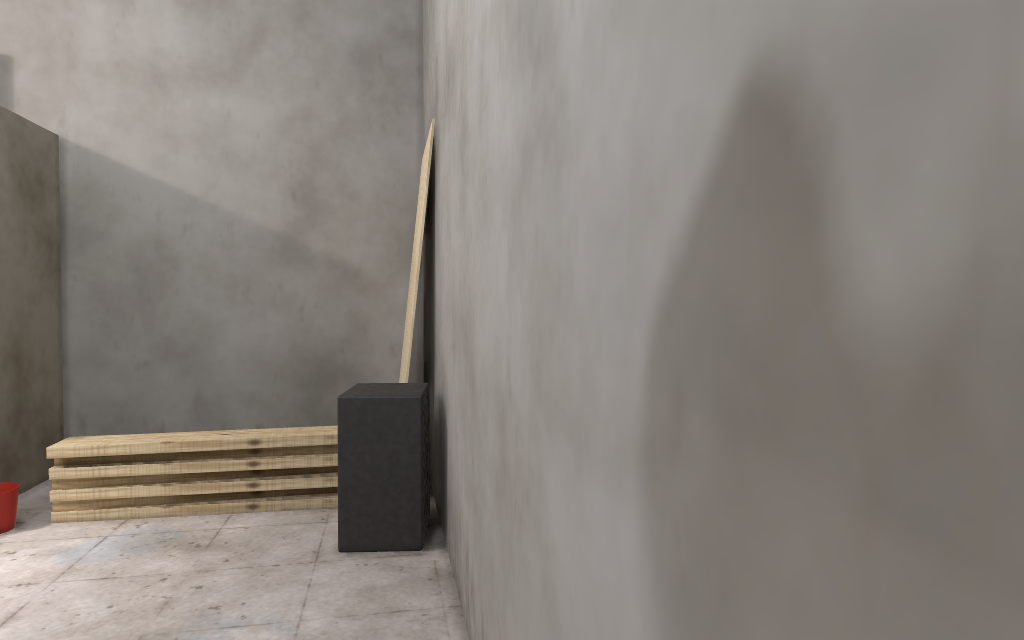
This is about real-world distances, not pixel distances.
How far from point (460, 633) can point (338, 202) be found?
251.6cm

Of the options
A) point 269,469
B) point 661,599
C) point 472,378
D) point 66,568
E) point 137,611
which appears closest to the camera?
point 661,599

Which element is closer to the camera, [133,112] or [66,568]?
[66,568]

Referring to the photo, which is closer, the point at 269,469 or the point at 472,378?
the point at 472,378

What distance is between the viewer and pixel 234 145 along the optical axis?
338.9 centimetres

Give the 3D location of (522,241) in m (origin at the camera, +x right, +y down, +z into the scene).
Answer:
(0.017, -0.125, 0.989)

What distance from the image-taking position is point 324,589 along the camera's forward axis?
192.6 centimetres

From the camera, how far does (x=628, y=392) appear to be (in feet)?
1.831

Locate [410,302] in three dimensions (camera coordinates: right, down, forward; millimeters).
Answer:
(-497, -86, 3047)

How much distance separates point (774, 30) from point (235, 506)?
278.5 cm

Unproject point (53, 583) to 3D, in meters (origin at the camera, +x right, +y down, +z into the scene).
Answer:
(-1.446, 0.831, 1.962)

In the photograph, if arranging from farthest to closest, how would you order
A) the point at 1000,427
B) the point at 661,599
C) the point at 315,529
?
the point at 315,529
the point at 661,599
the point at 1000,427

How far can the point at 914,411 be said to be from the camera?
0.840 ft

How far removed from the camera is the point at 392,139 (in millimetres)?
3555

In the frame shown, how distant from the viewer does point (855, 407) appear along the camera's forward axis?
288 mm

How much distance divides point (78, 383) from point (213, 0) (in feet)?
7.091

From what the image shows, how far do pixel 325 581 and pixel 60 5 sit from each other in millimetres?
3243

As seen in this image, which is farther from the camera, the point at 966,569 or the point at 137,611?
the point at 137,611

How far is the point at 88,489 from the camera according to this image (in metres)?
2.508

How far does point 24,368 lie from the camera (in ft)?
9.543

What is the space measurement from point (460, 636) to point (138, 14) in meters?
3.464

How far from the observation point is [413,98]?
11.719 ft

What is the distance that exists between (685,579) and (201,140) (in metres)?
3.606
